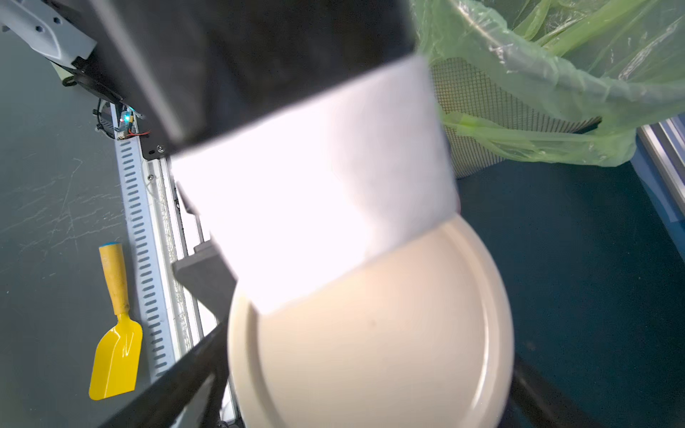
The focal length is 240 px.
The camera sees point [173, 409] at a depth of 0.07 metres.
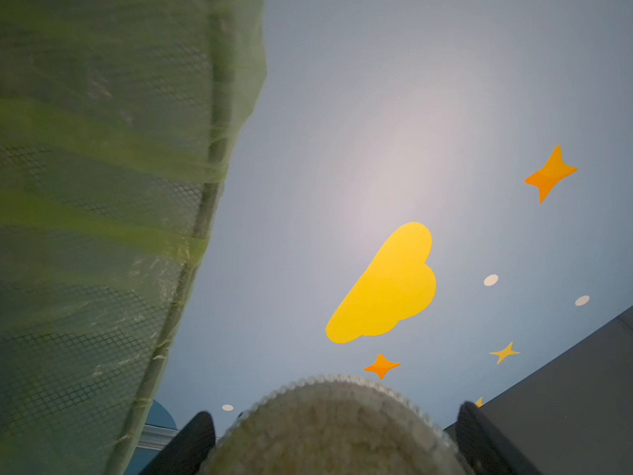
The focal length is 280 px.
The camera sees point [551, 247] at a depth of 0.37 metres.
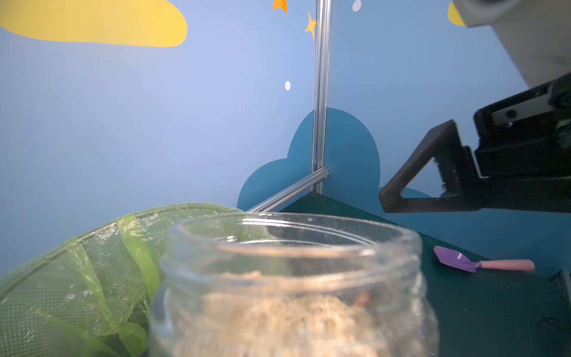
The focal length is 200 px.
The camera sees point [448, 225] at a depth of 0.59 metres.
